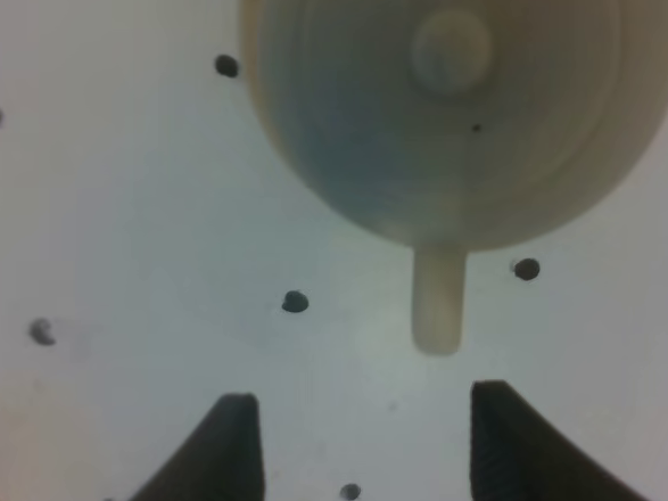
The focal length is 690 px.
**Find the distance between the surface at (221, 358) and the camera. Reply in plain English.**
Looks like 22 cm.

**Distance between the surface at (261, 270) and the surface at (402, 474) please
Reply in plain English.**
Straight line: 8 cm.

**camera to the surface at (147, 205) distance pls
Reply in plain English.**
Around 21 cm.

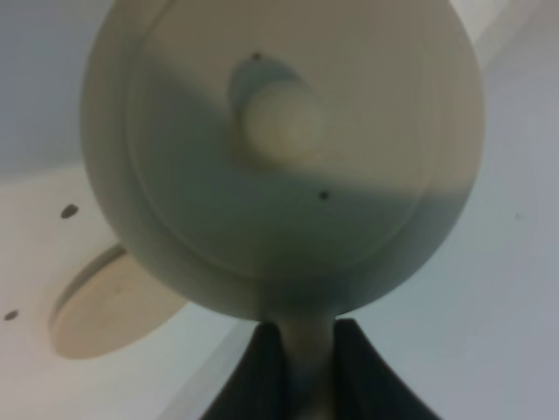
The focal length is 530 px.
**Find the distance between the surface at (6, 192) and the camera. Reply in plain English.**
Looks like 20 cm.

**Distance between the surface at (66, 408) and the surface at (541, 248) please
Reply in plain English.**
Straight line: 40 cm.

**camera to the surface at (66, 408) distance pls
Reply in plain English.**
Around 41 cm.

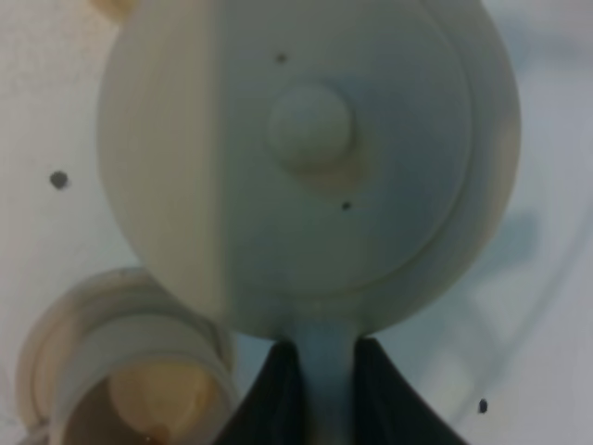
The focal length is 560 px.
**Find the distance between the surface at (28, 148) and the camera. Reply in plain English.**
Looks like 19 cm.

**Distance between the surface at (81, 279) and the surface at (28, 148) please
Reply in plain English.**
Straight line: 5 cm.

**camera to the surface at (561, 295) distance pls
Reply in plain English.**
Around 29 cm.

